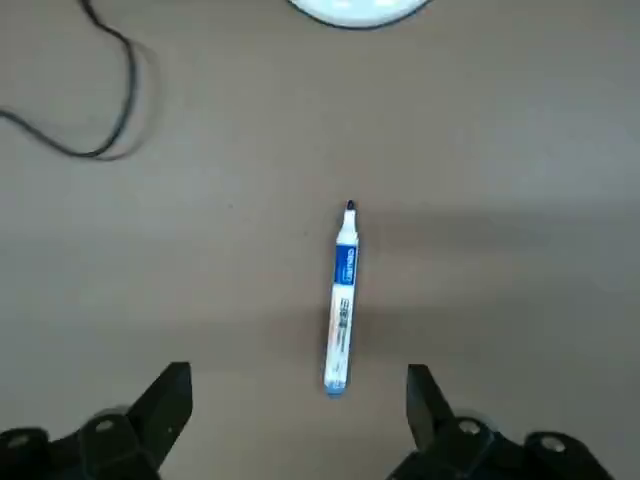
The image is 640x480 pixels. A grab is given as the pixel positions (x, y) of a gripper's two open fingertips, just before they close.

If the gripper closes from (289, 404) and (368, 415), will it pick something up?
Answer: No

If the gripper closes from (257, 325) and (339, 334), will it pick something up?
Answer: No

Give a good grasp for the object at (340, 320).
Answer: [[315, 299], [367, 303]]

